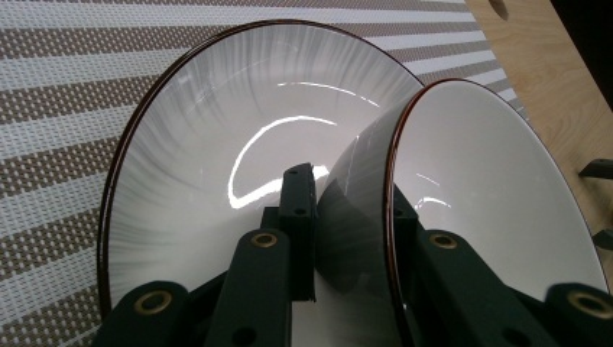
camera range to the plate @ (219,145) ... 12 cm
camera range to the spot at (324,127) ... 16 cm
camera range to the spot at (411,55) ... 24 cm
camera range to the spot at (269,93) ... 14 cm
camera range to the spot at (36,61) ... 11 cm
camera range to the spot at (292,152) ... 14 cm
